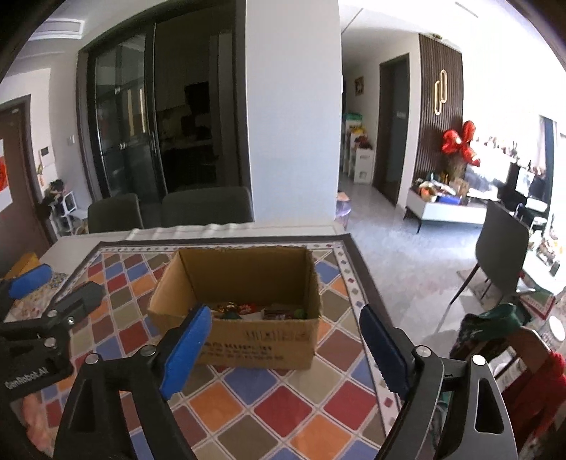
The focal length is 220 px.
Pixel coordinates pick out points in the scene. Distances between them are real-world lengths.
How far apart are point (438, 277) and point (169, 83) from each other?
171.35 inches

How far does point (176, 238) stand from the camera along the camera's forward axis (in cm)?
69.0

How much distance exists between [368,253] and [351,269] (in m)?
1.42

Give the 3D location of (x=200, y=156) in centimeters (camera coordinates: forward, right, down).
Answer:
(314.9, -129.3, -116.4)

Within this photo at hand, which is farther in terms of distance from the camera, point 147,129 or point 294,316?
point 147,129

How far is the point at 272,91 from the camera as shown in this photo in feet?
3.81

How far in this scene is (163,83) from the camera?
102.81 inches

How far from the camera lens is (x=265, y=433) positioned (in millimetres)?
211

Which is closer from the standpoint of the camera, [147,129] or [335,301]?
[335,301]

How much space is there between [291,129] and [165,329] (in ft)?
4.30

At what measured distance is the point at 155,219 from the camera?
1.72 m

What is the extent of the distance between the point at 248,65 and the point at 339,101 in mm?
611

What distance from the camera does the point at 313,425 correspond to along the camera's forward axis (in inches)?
8.63

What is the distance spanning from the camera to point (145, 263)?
56.4 centimetres

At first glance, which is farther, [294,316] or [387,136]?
[387,136]

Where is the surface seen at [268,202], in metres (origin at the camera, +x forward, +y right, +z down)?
(1.536, -0.103, -0.190)

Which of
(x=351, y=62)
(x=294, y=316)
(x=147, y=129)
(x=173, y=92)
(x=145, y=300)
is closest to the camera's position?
(x=294, y=316)

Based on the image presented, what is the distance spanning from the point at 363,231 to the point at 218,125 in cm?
167.0

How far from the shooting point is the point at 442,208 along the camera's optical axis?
187.9 centimetres

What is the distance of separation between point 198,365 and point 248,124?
1.31 m

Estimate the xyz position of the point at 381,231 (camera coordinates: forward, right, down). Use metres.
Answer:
(2.147, 1.027, 0.005)

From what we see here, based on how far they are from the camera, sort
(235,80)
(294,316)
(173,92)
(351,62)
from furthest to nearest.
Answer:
1. (351,62)
2. (173,92)
3. (235,80)
4. (294,316)

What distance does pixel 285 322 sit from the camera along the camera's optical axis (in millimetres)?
232
